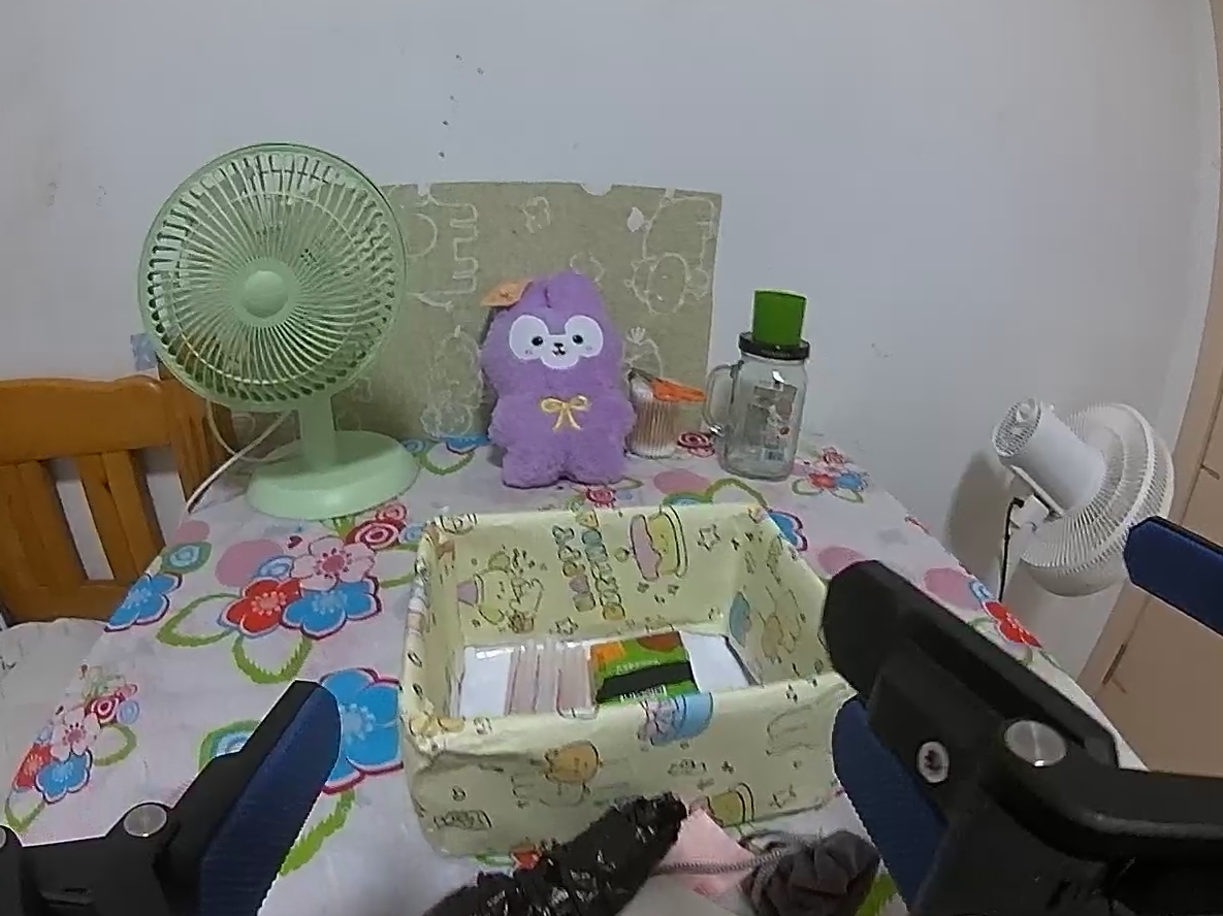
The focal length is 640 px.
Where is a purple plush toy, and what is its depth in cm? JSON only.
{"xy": [550, 356], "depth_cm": 58.7}
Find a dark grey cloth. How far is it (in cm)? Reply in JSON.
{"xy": [808, 896], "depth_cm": 20.0}
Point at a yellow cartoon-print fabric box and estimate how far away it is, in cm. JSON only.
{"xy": [492, 784], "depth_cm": 22.6}
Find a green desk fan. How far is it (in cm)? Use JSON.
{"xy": [275, 258], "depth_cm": 39.5}
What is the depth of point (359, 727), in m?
0.326
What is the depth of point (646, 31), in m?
0.529
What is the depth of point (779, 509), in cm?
57.8
